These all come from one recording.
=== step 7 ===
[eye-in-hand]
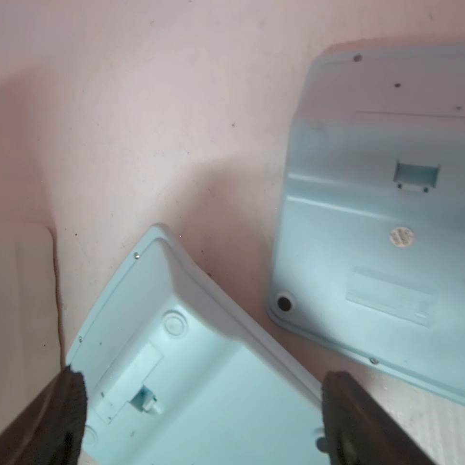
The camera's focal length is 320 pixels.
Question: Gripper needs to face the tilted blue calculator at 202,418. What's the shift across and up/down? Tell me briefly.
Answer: It needs 4 mm to the left and 74 mm down.

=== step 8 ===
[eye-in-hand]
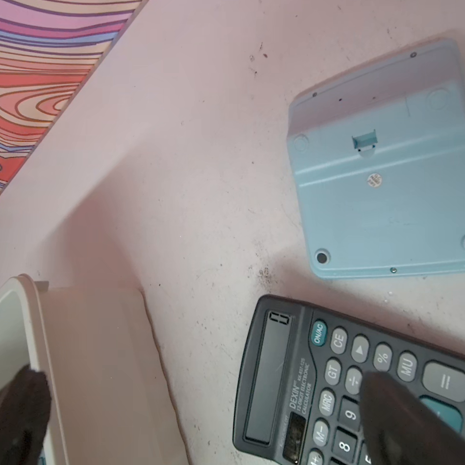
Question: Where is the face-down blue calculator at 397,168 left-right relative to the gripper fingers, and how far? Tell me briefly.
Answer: Around 126 mm to the right.

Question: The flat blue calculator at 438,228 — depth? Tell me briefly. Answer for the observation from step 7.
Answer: About 135 mm.

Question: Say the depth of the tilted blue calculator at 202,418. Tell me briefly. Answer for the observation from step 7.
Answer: 163 mm or so.

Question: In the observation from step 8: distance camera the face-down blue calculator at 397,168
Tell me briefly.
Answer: I'd estimate 218 mm.

